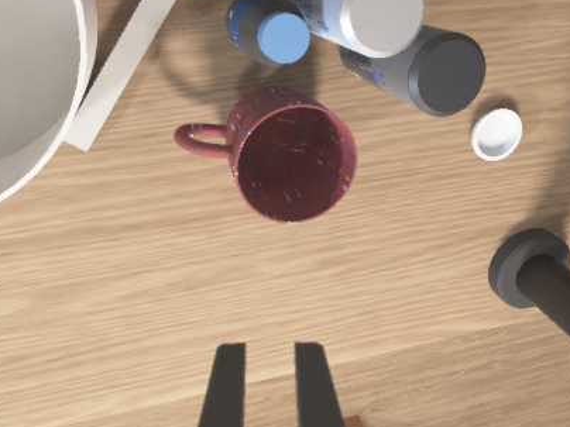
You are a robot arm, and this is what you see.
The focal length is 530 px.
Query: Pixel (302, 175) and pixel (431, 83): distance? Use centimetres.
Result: 15.6 centimeters
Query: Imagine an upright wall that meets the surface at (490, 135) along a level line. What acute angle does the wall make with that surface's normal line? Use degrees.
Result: 0°
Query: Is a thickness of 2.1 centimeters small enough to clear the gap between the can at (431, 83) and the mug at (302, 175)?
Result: yes
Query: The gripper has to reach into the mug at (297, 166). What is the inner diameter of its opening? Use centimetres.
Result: 8.6 centimeters
